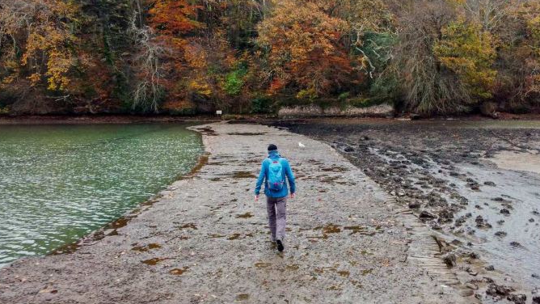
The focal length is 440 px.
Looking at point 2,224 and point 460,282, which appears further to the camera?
point 2,224

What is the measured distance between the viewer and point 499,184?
15.7 m

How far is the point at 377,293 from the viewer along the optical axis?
769 centimetres

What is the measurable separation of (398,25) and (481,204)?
104 feet

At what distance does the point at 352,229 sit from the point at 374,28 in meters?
35.3

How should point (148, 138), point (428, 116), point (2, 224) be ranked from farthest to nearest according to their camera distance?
point (428, 116)
point (148, 138)
point (2, 224)

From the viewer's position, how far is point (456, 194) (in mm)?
14286

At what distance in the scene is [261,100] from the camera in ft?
157

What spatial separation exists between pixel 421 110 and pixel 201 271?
116ft

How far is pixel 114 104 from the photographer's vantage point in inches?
1902

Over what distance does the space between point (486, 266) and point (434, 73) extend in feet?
107

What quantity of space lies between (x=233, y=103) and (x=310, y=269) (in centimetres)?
4024

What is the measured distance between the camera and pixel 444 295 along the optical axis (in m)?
7.47

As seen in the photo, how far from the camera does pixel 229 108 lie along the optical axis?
158 ft

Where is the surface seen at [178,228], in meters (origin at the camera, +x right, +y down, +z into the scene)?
(-2.37, 1.99, 11.93)

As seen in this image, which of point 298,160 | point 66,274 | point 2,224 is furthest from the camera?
point 298,160

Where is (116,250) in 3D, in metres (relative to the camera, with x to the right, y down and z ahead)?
(-3.51, 2.25, 10.69)

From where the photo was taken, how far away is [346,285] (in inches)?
319

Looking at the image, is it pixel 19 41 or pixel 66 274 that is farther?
pixel 19 41

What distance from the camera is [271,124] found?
3996 cm

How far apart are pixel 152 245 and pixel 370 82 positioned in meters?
37.8

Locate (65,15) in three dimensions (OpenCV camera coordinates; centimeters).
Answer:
(-1989, -1342, 4463)

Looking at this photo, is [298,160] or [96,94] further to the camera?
[96,94]
